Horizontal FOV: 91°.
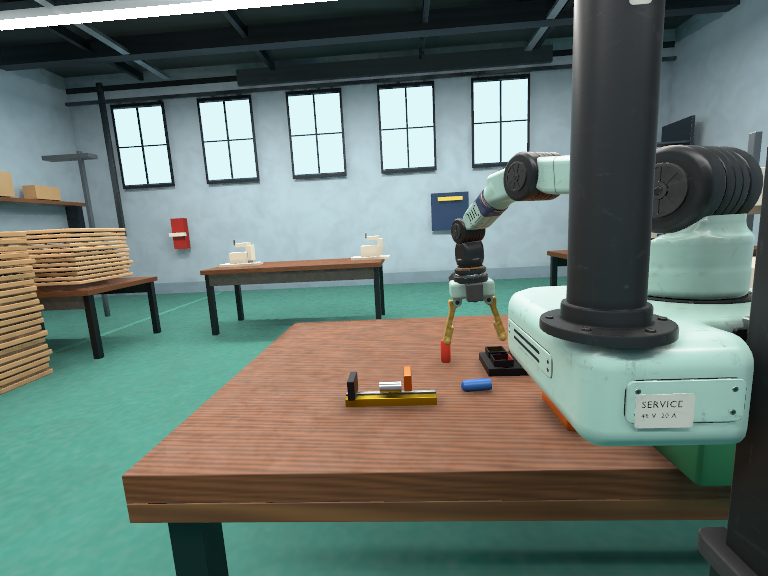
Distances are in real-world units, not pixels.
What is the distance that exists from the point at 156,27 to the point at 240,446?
7.230m

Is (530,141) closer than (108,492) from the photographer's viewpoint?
No

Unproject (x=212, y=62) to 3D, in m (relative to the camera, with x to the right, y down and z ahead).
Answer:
(-3.136, -4.123, 6.859)

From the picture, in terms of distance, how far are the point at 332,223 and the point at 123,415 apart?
538.6 cm

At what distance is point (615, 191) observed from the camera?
9.65 inches

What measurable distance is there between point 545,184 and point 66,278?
453.7 centimetres

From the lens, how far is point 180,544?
0.643 meters

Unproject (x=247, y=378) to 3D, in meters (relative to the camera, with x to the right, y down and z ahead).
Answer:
(-0.352, 0.233, 0.966)

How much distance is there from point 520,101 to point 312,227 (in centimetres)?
448.2

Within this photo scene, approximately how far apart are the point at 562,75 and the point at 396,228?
13.137 ft

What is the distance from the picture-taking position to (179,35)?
571.7 cm

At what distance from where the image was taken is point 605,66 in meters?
0.237

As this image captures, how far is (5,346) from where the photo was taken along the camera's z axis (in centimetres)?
291.7

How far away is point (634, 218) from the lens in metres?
0.246

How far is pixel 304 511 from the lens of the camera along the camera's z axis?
1.921 feet

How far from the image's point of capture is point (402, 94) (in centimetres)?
685.4

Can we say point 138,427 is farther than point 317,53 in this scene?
No

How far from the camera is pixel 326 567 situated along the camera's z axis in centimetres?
125.9

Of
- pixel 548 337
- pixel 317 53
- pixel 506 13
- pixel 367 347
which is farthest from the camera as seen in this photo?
pixel 317 53

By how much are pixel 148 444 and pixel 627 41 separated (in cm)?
255.6

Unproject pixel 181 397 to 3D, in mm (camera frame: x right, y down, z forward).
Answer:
(-1437, 777, 2661)

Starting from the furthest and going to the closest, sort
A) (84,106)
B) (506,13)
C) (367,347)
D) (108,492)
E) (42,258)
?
(84,106) > (506,13) > (42,258) > (108,492) > (367,347)

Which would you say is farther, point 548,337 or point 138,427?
point 138,427
